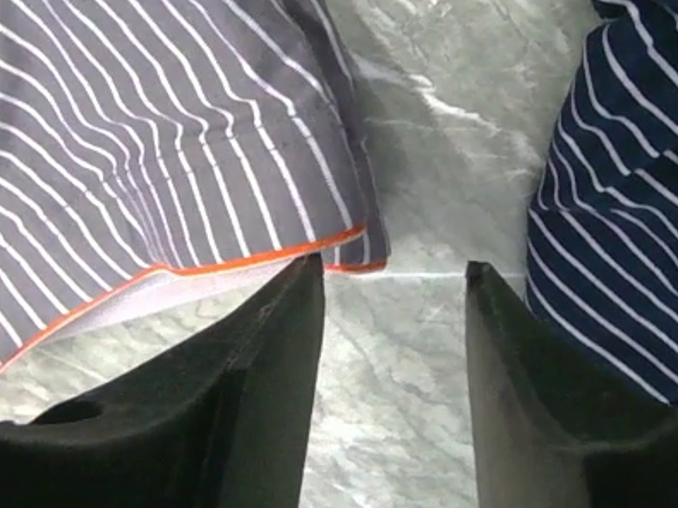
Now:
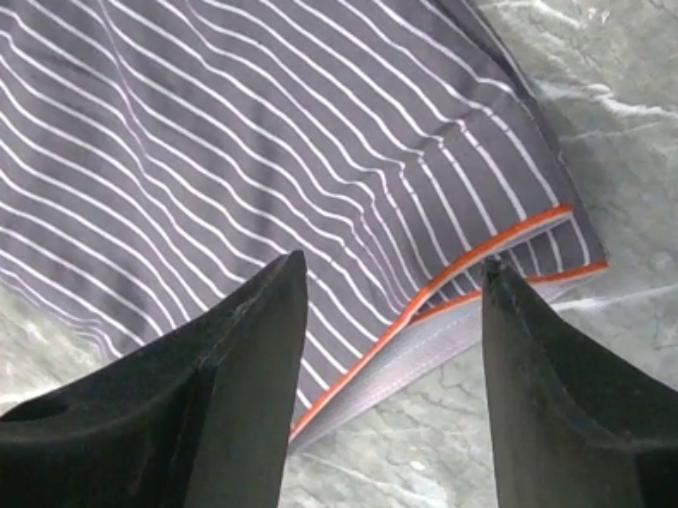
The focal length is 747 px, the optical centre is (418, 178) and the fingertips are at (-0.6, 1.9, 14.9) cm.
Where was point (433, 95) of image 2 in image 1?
[225, 65]
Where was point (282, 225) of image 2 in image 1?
[28, 141]
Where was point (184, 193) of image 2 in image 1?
out of view
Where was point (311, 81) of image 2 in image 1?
out of view
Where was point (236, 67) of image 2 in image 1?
out of view
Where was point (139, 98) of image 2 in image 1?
out of view
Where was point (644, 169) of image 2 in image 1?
[447, 167]
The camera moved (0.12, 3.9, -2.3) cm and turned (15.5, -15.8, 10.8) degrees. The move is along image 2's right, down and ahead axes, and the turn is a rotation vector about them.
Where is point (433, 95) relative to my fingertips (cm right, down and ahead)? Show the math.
Same point in image 1: (225, 65)
Lens distortion: small
With the camera's turn undone = (225, 65) rotated by (-15.5, 15.8, -10.8) degrees = (437, 287)
Disparity in y = 287 - 95 = 192 px
Pixels from centre = 287 - 178 = 109 px
Depth = (focal length * move down - pixels from centre * move ahead) / disparity = (747 * 3.9 - 109 * (-2.3)) / 192 = (2913.3 - (-250.7)) / 192 = 3164 / 192 = 16.5 cm
Right of the camera = (x - centre x) * depth / focal length = (433 - 418) * 16.5 / 747 = 0.3 cm
Down from the camera = (y - centre y) * depth / focal length = (95 - 178) * 16.5 / 747 = -1.8 cm
Offset = (right, down, depth) - fingertips = (0.3, -1.8, 16.5) - (-0.6, 1.9, 14.9) = (0.9, -3.7, 1.6) cm
Between the fingers? no
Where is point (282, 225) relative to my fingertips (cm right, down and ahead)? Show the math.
Same point in image 1: (28, 141)
Lens distortion: small
With the camera's turn undone = (28, 141) rotated by (-15.5, 15.8, -10.8) degrees = (272, 391)
Disparity in y = 391 - 225 = 166 px
Pixels from centre = 391 - 178 = 213 px
Depth = (focal length * move down - pixels from centre * move ahead) / disparity = (747 * 3.9 - 213 * (-2.3)) / 166 = (2913.3 - (-489.9)) / 166 = 3403.2 / 166 = 20.5 cm
Right of the camera = (x - centre x) * depth / focal length = (282 - 418) * 20.5 / 747 = -3.7 cm
Down from the camera = (y - centre y) * depth / focal length = (225 - 178) * 20.5 / 747 = 1.3 cm
Offset = (right, down, depth) - fingertips = (-3.7, 1.3, 20.5) - (-0.6, 1.9, 14.9) = (-3.1, -0.6, 5.6) cm
Between the fingers? no
